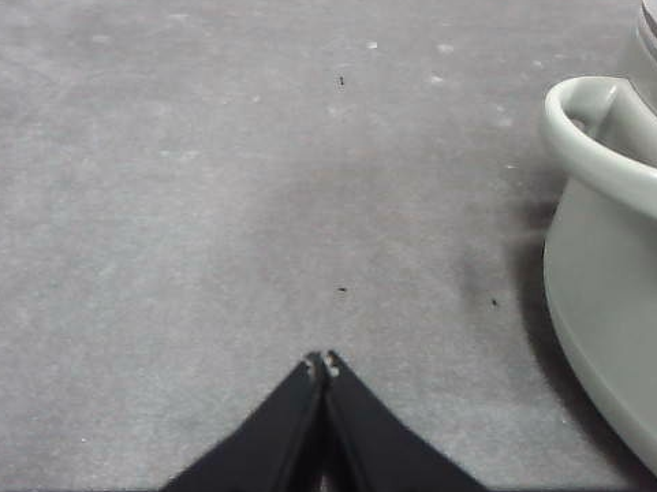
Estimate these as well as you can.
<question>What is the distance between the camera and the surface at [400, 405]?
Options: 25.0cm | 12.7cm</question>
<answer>25.0cm</answer>
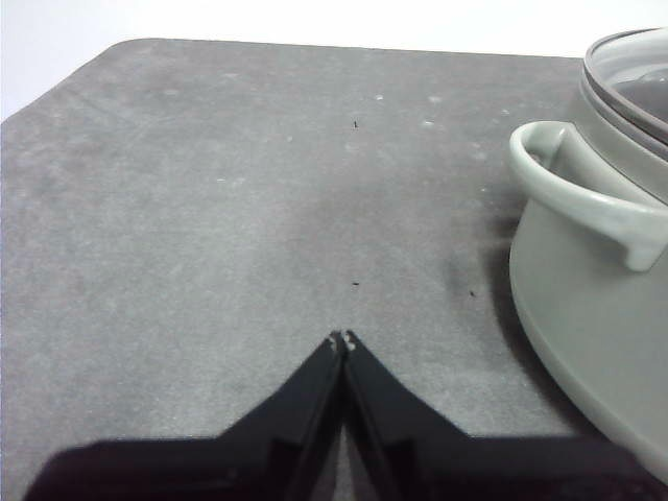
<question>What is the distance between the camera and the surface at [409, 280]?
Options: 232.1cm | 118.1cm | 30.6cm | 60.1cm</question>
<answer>30.6cm</answer>
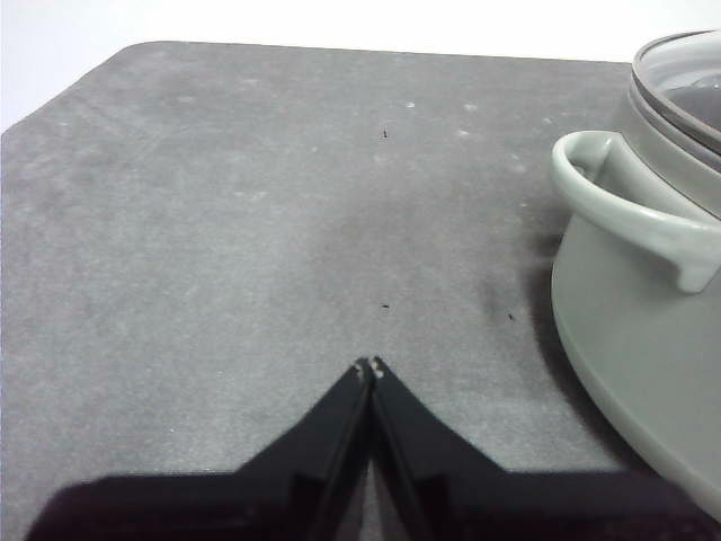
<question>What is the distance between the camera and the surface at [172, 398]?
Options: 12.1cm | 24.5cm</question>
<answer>24.5cm</answer>
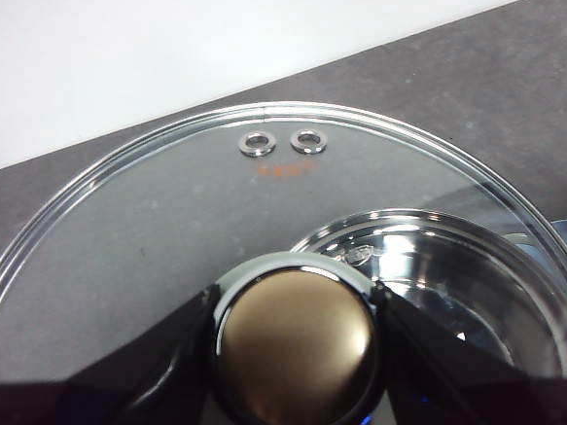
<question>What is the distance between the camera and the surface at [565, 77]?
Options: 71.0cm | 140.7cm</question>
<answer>71.0cm</answer>
